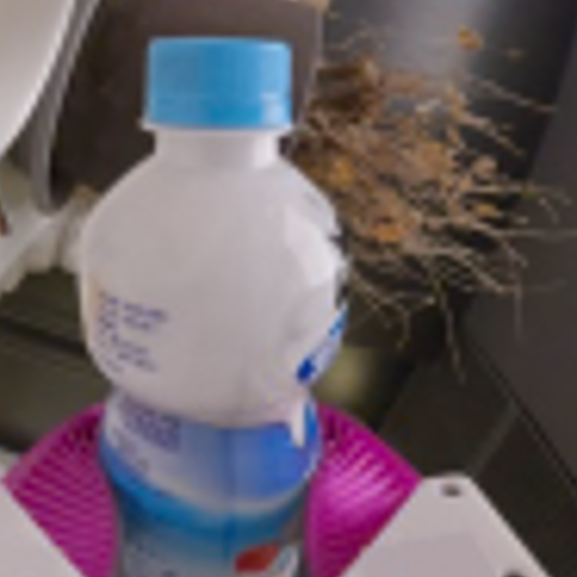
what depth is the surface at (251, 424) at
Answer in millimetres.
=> Around 101 mm.
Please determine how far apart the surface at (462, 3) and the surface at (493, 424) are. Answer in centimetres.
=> Around 213.5 cm.
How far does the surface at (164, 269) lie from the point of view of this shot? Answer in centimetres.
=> Around 8.5 cm.
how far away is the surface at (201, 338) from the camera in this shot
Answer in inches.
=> Around 3.5 in.
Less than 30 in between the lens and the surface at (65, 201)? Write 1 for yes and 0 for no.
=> 1
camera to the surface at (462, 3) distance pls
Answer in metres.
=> Around 2.365 m.
